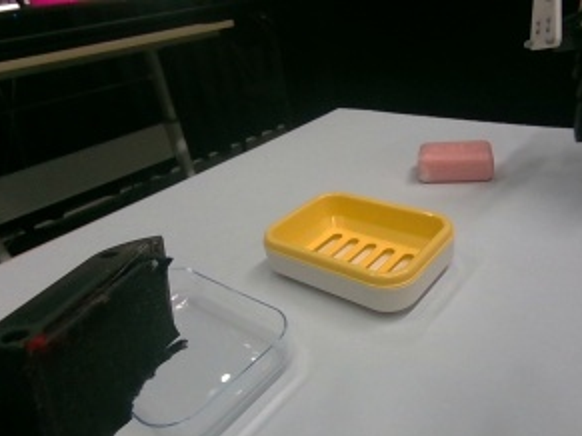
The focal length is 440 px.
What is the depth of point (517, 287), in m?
0.304
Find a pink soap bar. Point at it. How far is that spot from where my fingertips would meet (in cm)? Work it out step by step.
Where the fingertips would meet: pixel (379, 269), depth ≈ 11.4 cm
Pink soap bar: pixel (453, 161), depth ≈ 44.3 cm
Ahead = object depth − fingertip depth = 44.3 − 11.4 = 32.9 cm
Right of the fingertips ≈ 10.3 cm
Down from the fingertips ≈ -8.9 cm
Total distance = √(ahead² + right² + down²) = √(32.9² + 10.3² + (-8.9)²) = 35.6 cm
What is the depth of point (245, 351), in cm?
28.0
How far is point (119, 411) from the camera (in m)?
0.073
